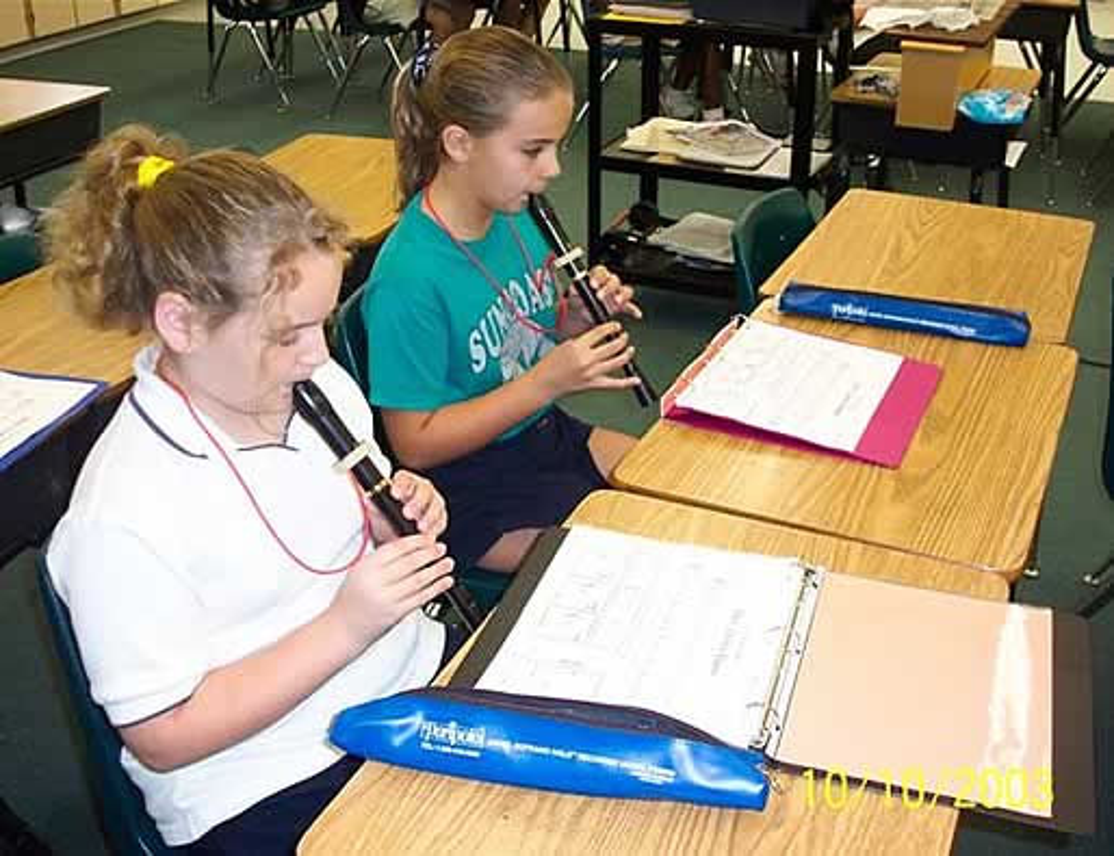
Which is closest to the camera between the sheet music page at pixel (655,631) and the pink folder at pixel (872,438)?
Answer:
It's the sheet music page.
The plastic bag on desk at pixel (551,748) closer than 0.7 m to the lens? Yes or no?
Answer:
no
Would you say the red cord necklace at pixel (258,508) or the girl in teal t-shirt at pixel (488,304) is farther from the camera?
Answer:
the girl in teal t-shirt
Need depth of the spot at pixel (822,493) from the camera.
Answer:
Its depth is about 1.90 m.
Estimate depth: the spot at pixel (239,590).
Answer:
The spot at pixel (239,590) sits about 1.68 m away.
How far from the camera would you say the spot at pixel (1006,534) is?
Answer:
Its depth is about 1.82 m.
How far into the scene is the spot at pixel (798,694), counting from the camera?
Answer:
I'd estimate 1.58 m.
